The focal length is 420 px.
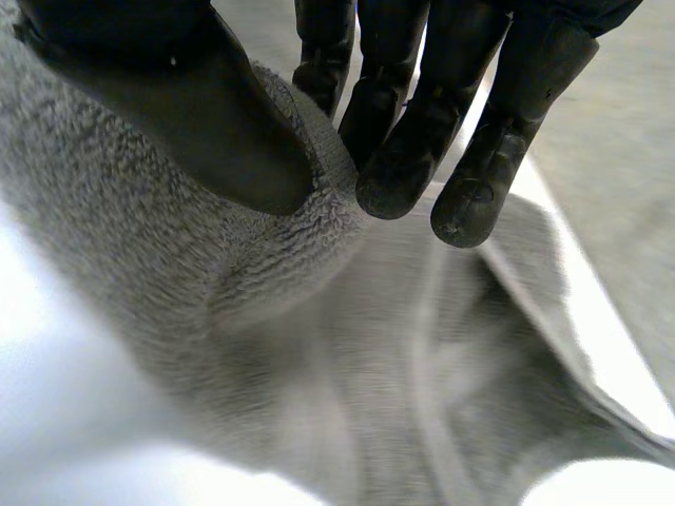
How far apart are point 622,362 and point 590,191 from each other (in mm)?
266

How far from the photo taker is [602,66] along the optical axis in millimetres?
656

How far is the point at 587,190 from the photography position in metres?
0.65

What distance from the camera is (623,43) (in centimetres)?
63.7

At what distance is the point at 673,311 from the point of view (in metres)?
0.55

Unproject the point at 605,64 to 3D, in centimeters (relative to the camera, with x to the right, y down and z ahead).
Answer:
(43.2, -29.3, 65.3)

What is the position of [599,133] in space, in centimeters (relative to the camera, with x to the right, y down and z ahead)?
(41.8, -18.3, 64.7)

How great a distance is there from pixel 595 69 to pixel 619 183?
0.20 meters

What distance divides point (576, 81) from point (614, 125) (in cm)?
10.6

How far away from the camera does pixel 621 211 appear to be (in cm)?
61.1

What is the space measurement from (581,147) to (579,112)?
0.06 m

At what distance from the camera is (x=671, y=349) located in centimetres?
54.8

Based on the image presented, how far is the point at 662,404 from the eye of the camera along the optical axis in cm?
53.1

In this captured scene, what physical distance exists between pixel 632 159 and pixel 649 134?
0.130 ft

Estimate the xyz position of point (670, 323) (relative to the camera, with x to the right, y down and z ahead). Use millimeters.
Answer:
(452, 99, 552)

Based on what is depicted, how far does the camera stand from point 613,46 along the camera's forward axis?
64.8 centimetres

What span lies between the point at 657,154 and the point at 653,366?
0.30 metres

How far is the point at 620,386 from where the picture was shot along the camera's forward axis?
49.4cm
